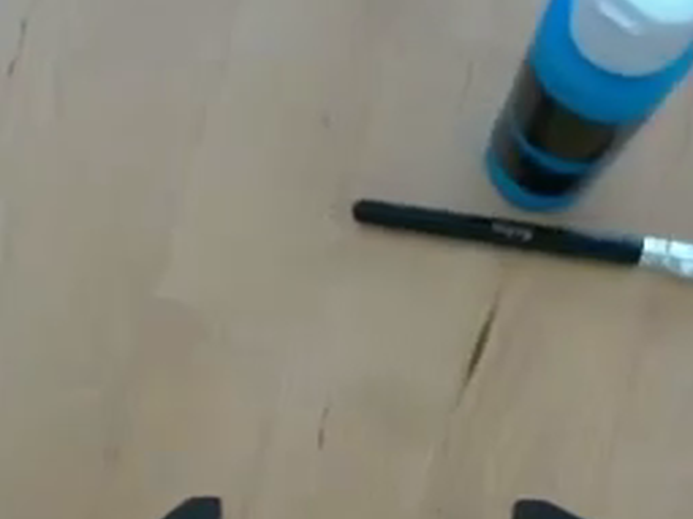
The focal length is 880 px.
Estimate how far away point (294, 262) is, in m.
0.264
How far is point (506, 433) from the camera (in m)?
0.253
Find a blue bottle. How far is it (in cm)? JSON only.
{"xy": [634, 4], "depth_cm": 16.4}
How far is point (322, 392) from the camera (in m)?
0.258
